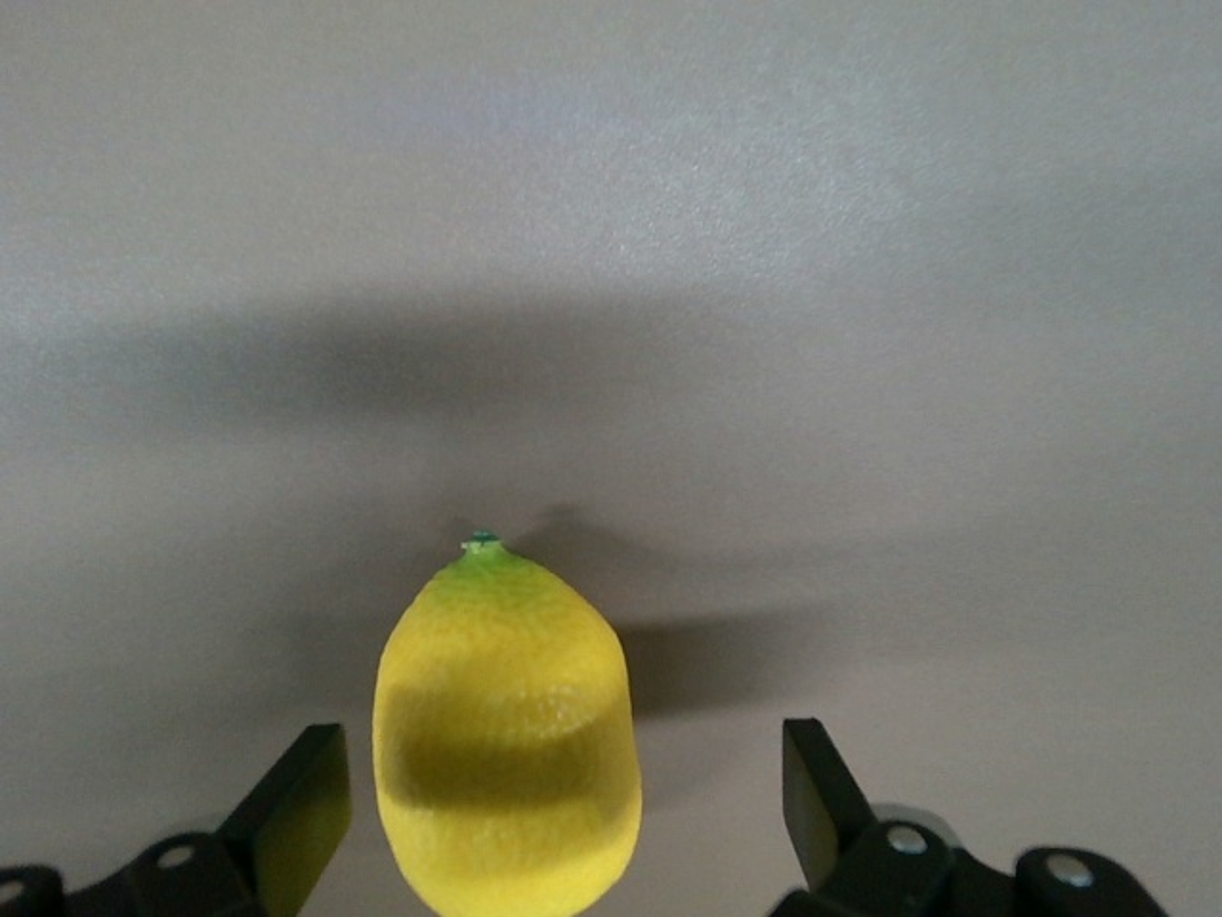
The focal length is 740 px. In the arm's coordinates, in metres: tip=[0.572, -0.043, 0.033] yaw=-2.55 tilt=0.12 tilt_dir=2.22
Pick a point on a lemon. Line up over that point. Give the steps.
Lemon: at (506, 772)
Going straight down, the gripper lands at: (566, 730)
Offset right in the image ≈ -0.011 m
Offset up in the image ≈ 0.001 m
Image right, in the arm's axes = (cos(yaw), sin(yaw)) = (cos(-2.55), sin(-2.55)) = (-0.830, -0.558)
Image up, in the arm's axes = (-sin(yaw), cos(yaw)) = (0.558, -0.830)
Move = offset right × image right + offset up × image up = -0.011 × (-0.830, -0.558) + 0.001 × (0.558, -0.830) = (0.010, 0.005) m
New position = tip + move = (0.572, -0.043) + (0.010, 0.005) = (0.582, -0.038) m
Length of the move = √(0.010² + 0.005²) = 0.011 m
Lined up already (within 0.02 m)? 0.011 < 0.02, so yes
